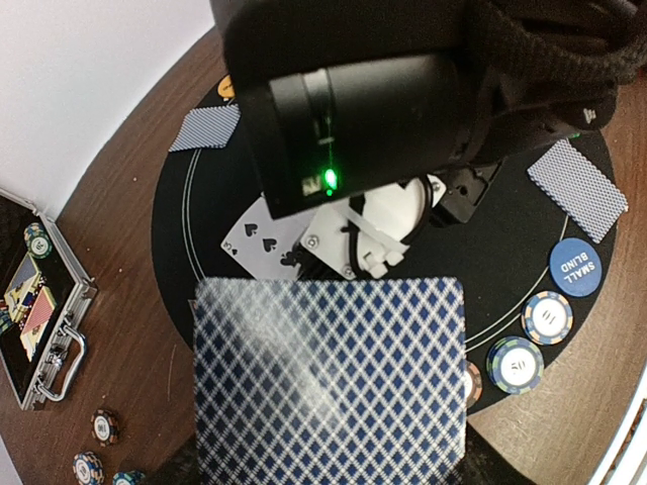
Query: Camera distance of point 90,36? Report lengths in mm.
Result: 335
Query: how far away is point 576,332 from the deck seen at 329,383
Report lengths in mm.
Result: 238
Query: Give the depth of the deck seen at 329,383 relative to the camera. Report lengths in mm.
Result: 65
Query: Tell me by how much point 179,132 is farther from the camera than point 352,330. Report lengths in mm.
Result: 314
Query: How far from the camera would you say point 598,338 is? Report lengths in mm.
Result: 204
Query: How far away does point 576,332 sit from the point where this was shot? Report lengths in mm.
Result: 209
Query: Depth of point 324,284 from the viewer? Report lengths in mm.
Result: 70
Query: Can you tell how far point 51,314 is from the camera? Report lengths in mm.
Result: 316
